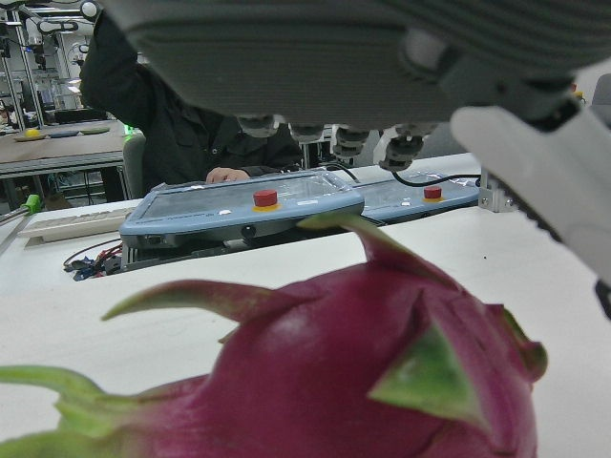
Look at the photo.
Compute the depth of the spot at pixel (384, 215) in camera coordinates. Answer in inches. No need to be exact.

around 24 in

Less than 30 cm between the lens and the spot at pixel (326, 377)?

yes

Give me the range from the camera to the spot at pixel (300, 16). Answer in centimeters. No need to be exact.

around 7 cm

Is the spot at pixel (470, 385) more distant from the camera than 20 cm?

no

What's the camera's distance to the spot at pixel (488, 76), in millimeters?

around 70 mm

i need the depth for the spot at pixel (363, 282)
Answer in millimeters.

around 143 mm

